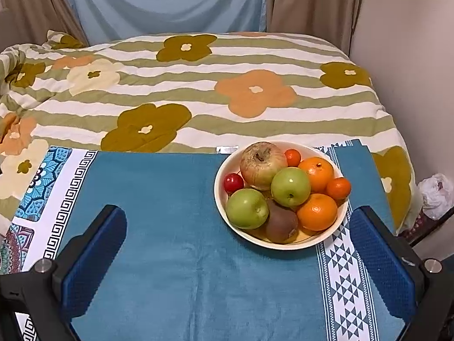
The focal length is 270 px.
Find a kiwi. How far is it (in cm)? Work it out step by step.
Location: (282, 223)
Edge pixels: (267, 220), (298, 223)
Span in pixels = sqrt((298 - 267)^2 + (223 - 220)^2) = 31 px
Actual span ≈ 4.1 cm
Distance from the camera = focal length * actual span / span in pixels = 270 * 4.1 / 31 = 35.7 cm
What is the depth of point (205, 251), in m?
0.34
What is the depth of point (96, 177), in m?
0.43
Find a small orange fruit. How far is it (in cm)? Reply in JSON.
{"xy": [318, 211], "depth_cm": 32.6}
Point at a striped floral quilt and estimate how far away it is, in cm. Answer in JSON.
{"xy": [148, 93], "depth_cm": 94.0}
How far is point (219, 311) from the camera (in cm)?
27.2
